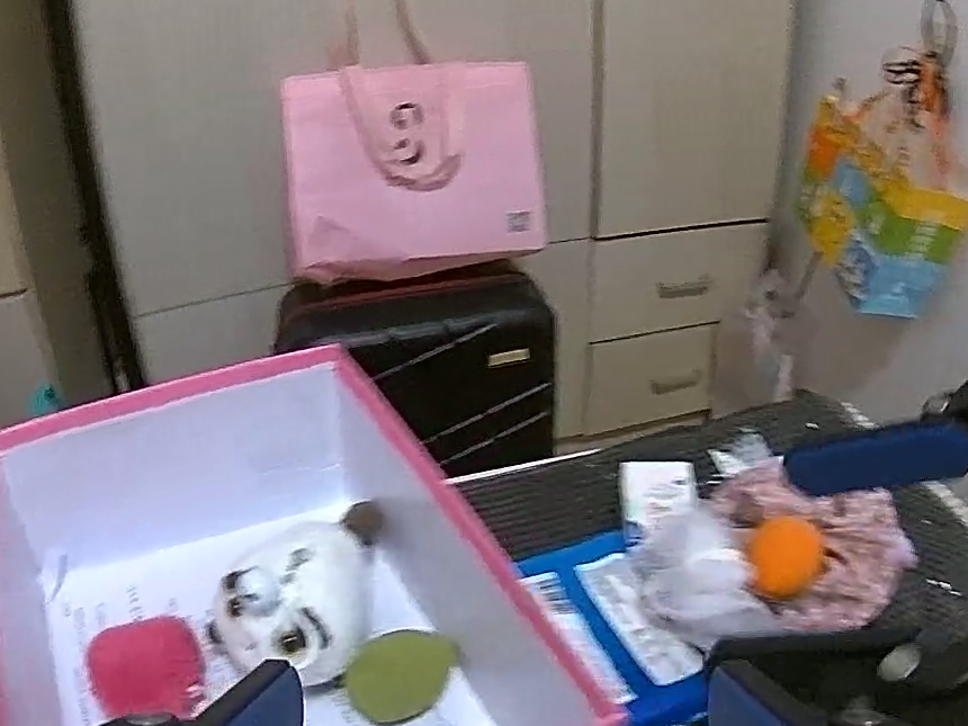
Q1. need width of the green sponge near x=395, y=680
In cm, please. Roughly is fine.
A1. 4 centimeters

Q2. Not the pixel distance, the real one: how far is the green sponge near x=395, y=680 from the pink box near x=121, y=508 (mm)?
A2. 193 millimeters

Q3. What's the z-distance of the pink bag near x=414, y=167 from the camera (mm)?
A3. 977 millimeters

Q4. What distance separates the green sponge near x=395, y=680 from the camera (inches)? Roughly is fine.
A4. 15 inches

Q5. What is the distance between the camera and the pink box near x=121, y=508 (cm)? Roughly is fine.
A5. 44 centimeters

